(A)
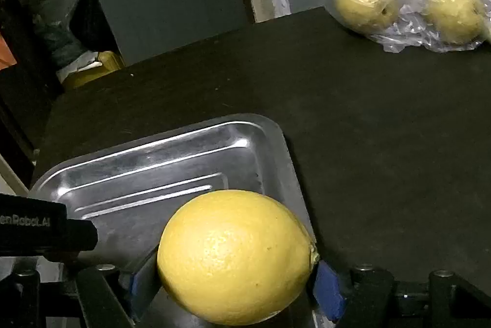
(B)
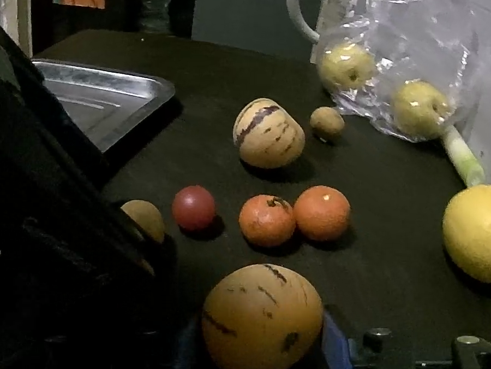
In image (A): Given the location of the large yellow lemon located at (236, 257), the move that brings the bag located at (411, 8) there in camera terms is 168 mm to the left, 177 mm down and 185 mm back.
